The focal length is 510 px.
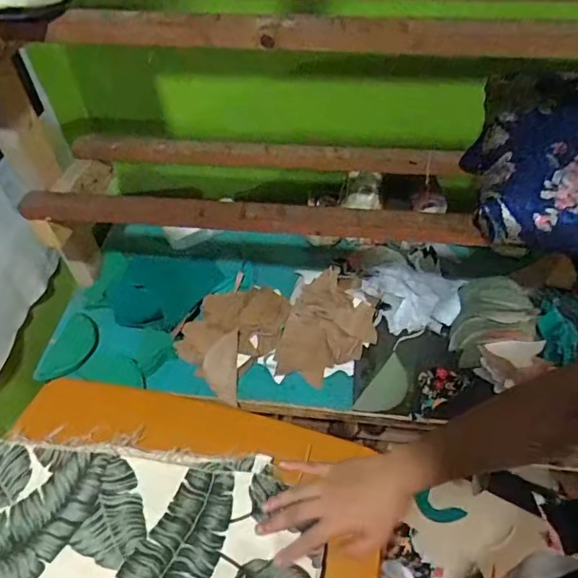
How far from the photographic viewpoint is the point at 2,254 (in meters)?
0.79

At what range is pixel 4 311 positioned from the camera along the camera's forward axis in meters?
0.82

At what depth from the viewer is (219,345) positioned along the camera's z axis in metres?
0.80

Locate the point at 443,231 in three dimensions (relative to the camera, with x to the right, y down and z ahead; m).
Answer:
(0.192, -0.071, 0.637)

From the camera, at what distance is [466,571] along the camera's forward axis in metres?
1.12

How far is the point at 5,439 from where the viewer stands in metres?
0.64

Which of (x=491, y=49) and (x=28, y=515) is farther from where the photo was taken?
(x=28, y=515)

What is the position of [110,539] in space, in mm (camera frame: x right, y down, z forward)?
(-189, 265, 543)

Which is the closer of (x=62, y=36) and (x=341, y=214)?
(x=62, y=36)

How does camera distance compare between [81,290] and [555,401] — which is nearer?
[555,401]

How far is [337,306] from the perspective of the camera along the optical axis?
830 mm

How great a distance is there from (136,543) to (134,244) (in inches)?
23.61

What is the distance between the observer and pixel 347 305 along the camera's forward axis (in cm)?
83.3

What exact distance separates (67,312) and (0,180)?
0.26 meters

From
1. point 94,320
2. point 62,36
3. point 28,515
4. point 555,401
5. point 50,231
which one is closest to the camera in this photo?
point 555,401

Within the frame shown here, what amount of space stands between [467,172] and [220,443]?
508mm

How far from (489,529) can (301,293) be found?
740 millimetres

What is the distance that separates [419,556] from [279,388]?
0.65m

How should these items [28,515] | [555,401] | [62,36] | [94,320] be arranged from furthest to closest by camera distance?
[94,320]
[28,515]
[62,36]
[555,401]

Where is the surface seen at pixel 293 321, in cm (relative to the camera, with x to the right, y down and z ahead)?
(0.8, 5.3, 84.3)

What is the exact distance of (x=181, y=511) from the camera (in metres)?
0.56

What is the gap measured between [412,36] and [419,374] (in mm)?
479

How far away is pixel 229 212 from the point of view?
2.225ft
